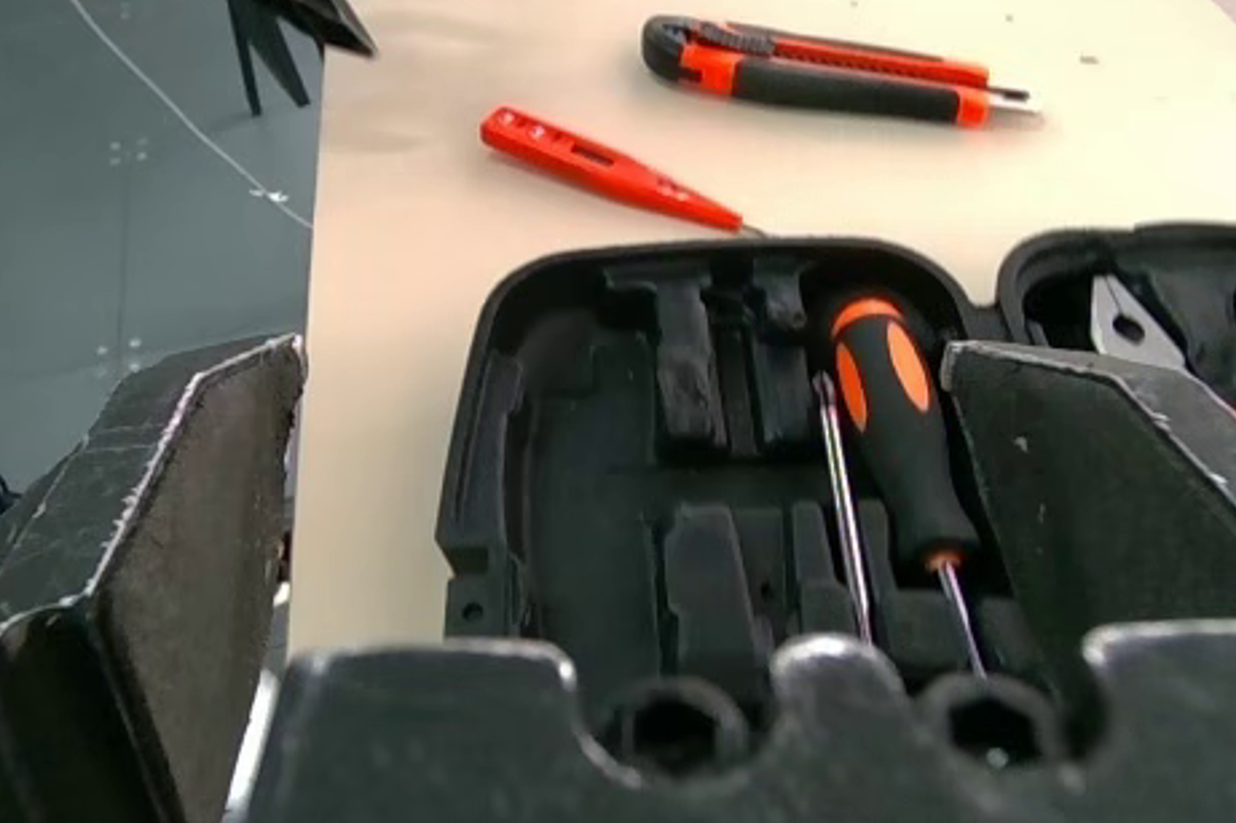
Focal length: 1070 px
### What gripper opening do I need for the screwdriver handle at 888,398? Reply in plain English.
Probably around 2.3 centimetres.

